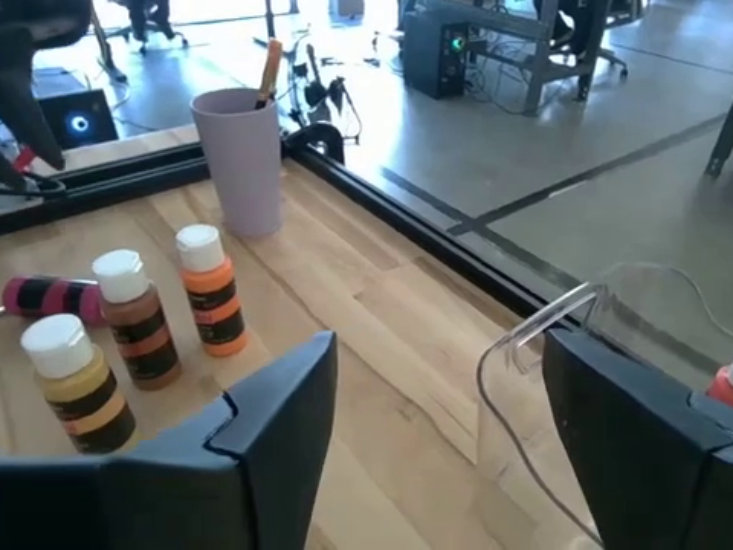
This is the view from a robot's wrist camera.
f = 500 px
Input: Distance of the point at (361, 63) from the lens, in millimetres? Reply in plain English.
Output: The point at (361, 63) appears at a camera distance of 4118 millimetres.
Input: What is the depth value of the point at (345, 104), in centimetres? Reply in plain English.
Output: The depth of the point at (345, 104) is 292.8 centimetres.
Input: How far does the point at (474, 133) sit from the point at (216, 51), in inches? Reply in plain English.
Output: The straight-line distance between the point at (216, 51) and the point at (474, 133) is 102.1 inches.
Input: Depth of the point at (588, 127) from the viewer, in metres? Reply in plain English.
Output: The distance between the lens and the point at (588, 127) is 2.999 metres.
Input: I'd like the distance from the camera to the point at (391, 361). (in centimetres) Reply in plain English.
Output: The point at (391, 361) lies at roughly 37.7 centimetres from the camera.
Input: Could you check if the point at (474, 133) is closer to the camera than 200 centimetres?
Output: nope
